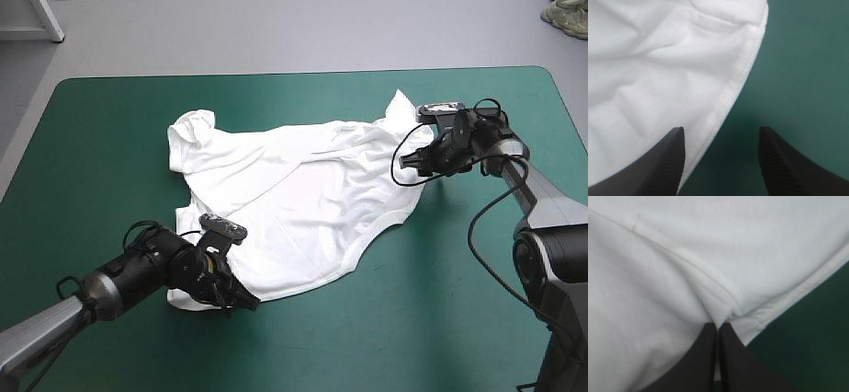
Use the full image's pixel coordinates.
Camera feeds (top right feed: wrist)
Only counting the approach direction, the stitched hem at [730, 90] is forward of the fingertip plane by 0.03 m.
